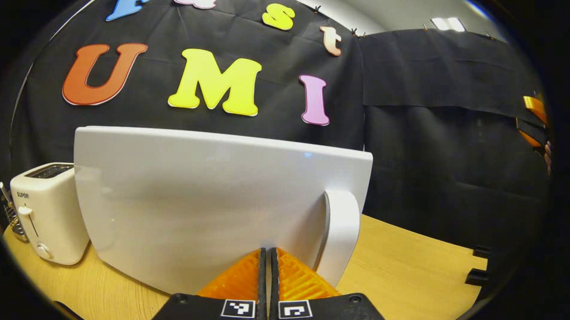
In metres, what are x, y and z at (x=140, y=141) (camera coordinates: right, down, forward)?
(-0.098, -0.016, 0.102)

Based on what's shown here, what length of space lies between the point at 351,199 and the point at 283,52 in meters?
0.839

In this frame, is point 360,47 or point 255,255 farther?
point 360,47

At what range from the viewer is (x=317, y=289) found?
0.076m

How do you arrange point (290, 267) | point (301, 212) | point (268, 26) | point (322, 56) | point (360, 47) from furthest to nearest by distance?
1. point (360, 47)
2. point (322, 56)
3. point (268, 26)
4. point (301, 212)
5. point (290, 267)

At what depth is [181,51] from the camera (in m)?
0.486

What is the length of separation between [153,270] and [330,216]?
16.7 cm

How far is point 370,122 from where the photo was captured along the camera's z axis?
101.4 cm

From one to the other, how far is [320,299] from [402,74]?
1255 mm

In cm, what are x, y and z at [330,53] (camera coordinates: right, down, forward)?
(26.8, -69.1, 90.2)

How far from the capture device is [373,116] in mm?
1001

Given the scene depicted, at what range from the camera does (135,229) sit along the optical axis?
0.350ft

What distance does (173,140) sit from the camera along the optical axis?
107 millimetres

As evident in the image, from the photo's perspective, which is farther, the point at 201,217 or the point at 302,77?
the point at 302,77

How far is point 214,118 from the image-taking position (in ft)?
1.932

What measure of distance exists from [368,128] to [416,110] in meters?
0.321

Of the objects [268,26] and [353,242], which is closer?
[353,242]

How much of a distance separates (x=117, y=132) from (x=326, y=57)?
1.049 meters

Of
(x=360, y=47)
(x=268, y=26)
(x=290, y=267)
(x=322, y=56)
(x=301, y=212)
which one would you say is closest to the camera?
(x=290, y=267)

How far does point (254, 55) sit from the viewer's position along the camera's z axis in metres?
0.652

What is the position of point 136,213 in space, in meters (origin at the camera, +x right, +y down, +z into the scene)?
(-0.111, 0.044, 0.106)

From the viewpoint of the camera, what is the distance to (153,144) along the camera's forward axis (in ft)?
0.343

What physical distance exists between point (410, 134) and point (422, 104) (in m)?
0.212
